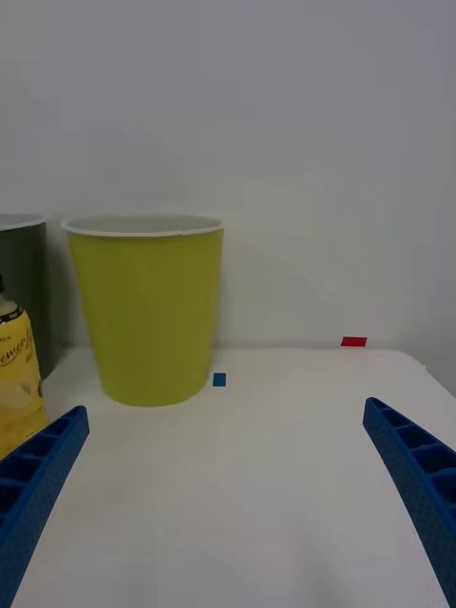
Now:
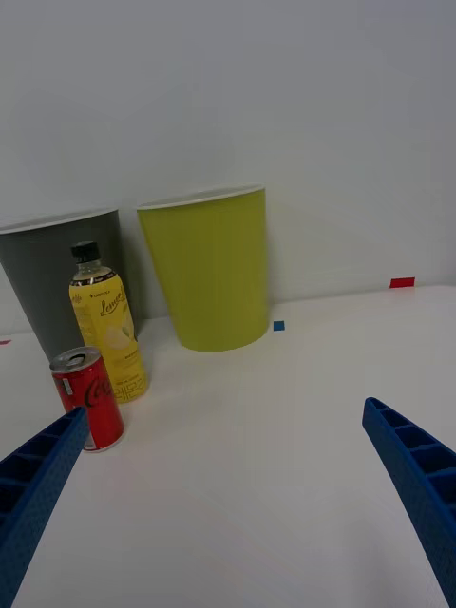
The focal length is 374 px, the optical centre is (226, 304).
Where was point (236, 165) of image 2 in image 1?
[194, 192]
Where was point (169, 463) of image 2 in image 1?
[54, 590]
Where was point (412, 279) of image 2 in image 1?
[364, 340]
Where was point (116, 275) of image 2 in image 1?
[22, 315]
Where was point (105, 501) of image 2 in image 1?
out of view
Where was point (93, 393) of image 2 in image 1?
out of view
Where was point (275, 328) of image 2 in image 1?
[216, 382]
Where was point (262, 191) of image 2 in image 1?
[221, 231]
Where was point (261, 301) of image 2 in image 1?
[204, 353]
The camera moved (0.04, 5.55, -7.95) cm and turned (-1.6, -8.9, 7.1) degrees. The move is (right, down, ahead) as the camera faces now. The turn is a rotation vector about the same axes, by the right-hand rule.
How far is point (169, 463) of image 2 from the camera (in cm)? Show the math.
Same point in image 1: (54, 590)
Lens distortion: small
Corrected for the turn = (54, 590) rotated by (1.6, 8.9, -7.1) degrees = (155, 575)
Shift in y = 575 - 463 = 112 px
Pixels from centre = 575 - 304 = 271 px
Depth = (focal length * move down - pixels from centre * move ahead) / shift = (374 * 5.55 - 271 * (-7.95)) / 112 = (2075.7 - (-2154.45)) / 112 = 4230.15 / 112 = 37.8 cm
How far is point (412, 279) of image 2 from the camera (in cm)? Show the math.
Same point in image 1: (364, 340)
Lens distortion: small
Corrected for the turn = (364, 340) rotated by (1.6, 8.9, -7.1) degrees = (437, 309)
Shift in y = 309 - 279 = 30 px
Pixels from centre = 309 - 304 = 5 px
Depth = (focal length * move down - pixels from centre * move ahead) / shift = (374 * 5.55 - 5 * (-7.95)) / 30 = (2075.7 - (-39.75)) / 30 = 2115.45 / 30 = 70.5 cm
